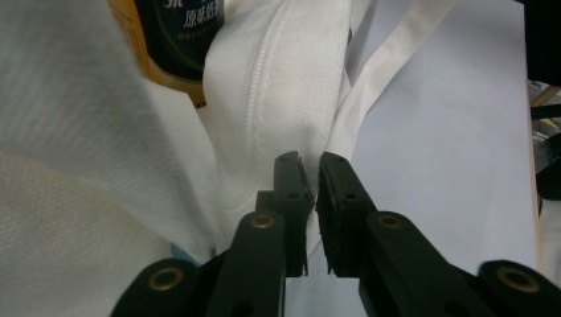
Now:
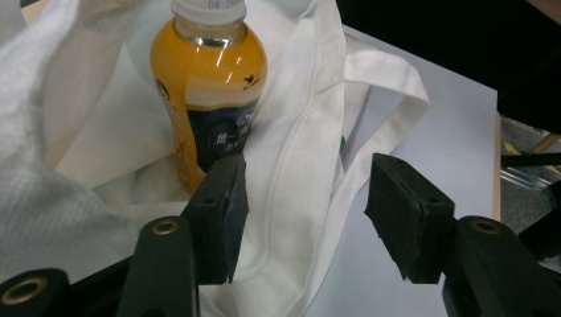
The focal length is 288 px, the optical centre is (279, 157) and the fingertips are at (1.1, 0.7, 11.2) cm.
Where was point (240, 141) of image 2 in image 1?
[207, 20]
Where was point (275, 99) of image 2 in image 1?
out of view
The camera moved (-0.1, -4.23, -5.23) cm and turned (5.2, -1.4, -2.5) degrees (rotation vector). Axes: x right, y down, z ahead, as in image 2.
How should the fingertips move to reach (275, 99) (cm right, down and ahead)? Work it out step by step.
Match in image 1: out of view, so can't triangulate
Depth by eye ≈ 22.5 cm
Right of the camera = (x - centre x) × depth / focal length = (275 - 279) × 22.5 / 288 = -0.3 cm
Down from the camera = (y - centre y) × depth / focal length = (99 - 157) × 22.5 / 288 = -4.5 cm
Offset = (right, down, depth) - fingertips = (-0.3, -4.5, 22.5) - (1.1, 0.7, 11.2) = (-1.4, -5.2, 11.3) cm
Between the fingers? no
